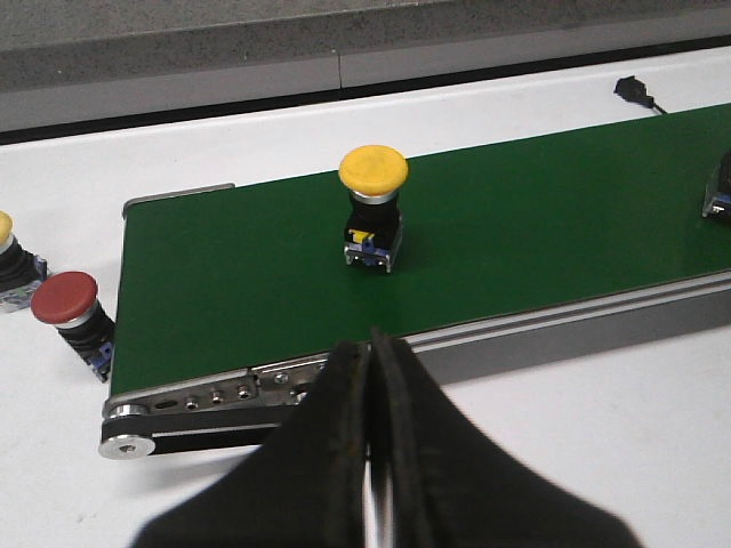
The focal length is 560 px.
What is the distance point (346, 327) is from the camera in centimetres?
32.6

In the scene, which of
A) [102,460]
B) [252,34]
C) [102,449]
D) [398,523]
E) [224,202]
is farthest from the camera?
[252,34]

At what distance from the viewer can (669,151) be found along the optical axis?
41.4 centimetres

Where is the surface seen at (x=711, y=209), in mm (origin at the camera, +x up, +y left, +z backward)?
(25, -221, -362)

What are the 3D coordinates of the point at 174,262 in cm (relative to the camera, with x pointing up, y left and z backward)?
(-0.9, 12.5, -36.4)

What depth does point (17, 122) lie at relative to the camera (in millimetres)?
551

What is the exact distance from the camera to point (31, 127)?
0.558 m

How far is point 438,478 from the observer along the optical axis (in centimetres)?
6.8

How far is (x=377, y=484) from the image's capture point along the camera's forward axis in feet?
0.366

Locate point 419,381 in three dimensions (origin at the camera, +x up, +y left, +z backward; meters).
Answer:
(-0.023, -0.009, -0.098)

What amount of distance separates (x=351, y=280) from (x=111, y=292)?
208 mm

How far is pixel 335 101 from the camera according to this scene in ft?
1.932

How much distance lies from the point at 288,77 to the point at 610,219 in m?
0.340

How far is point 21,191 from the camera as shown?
0.511 metres

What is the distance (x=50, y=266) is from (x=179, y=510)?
18.07 inches

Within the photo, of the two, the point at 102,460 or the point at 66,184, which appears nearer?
the point at 102,460

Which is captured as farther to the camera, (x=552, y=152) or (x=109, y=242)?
(x=109, y=242)

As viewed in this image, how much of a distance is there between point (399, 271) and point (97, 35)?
0.355 metres

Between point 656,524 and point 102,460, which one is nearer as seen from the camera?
point 656,524

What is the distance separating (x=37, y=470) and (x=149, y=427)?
0.115 metres

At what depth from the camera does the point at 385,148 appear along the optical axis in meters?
0.302

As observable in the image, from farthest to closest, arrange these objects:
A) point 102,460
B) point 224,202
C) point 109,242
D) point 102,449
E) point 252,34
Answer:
point 252,34 > point 109,242 > point 224,202 > point 102,460 > point 102,449

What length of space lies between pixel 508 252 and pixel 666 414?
14.2cm
